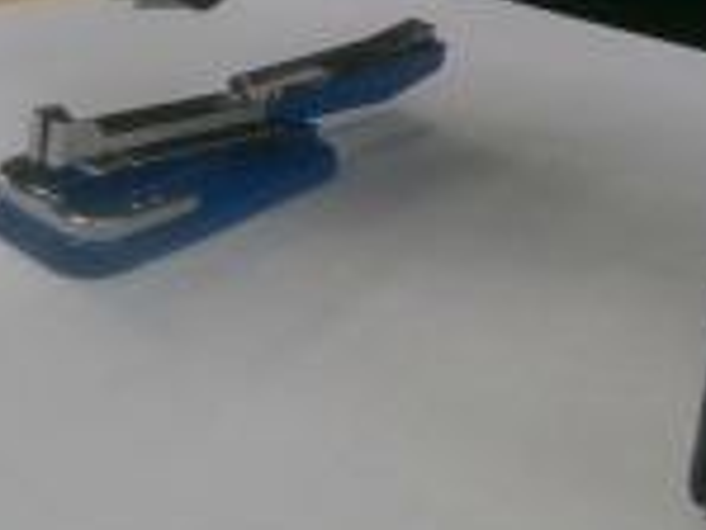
1. I wonder if point x=362, y=134 is further away from the camera than point x=537, y=480. Reply YES or NO.
YES
2. Identify the one closer to the camera: the stapler at x=187, y=158 or point x=660, y=186. Answer in a sentence.
In this photo, of the stapler at x=187, y=158 and point x=660, y=186, the one closer to the camera is the stapler at x=187, y=158.
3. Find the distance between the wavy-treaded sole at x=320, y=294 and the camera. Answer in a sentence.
This photo doesn't show any wavy-treaded sole.
